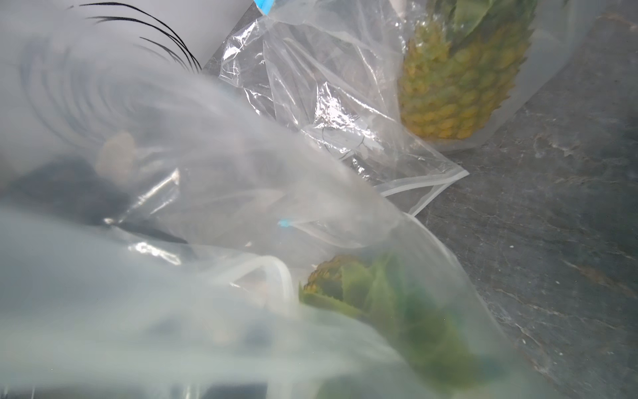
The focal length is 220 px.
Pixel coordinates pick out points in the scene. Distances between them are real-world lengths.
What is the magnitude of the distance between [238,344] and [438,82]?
0.262 metres

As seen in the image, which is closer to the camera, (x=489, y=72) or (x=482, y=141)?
(x=489, y=72)

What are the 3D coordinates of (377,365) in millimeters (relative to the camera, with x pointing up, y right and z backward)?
(-47, 20, -68)

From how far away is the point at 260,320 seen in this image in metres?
0.173

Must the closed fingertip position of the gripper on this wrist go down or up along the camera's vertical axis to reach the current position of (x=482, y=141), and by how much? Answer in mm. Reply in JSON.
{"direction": "up", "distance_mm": 118}

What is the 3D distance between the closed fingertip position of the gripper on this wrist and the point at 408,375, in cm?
14.1

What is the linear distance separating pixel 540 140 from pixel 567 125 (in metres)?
0.031

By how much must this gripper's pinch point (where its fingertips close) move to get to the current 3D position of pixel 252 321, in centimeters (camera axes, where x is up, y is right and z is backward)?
(-3.8, -4.7, -7.7)

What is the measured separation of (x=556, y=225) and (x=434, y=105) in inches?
7.18

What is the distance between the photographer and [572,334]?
0.708ft

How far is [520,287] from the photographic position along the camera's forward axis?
0.237 m

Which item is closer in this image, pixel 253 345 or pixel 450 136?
pixel 253 345

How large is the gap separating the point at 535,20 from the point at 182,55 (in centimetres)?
62.6

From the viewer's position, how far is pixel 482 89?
199 mm

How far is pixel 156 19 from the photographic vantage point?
46.2 cm

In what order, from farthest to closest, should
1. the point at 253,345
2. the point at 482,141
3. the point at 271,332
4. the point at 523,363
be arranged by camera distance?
1. the point at 482,141
2. the point at 523,363
3. the point at 271,332
4. the point at 253,345

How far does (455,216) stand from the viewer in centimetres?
27.2

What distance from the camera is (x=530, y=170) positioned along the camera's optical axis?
0.259 meters

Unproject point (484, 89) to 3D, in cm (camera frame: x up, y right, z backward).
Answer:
(9.1, 15.3, -19.8)

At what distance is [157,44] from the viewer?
1.585 feet

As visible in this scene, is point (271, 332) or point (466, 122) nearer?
point (271, 332)

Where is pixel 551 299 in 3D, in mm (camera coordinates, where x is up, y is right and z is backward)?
(-96, 244, -227)

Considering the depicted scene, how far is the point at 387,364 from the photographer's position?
66 mm

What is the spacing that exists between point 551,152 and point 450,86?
16.7 cm

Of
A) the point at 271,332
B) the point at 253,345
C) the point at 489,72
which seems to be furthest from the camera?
the point at 489,72

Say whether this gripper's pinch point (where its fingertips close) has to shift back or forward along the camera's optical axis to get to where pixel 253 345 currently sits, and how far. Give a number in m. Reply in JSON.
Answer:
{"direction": "back", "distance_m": 0.022}

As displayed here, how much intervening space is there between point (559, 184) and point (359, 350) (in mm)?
284
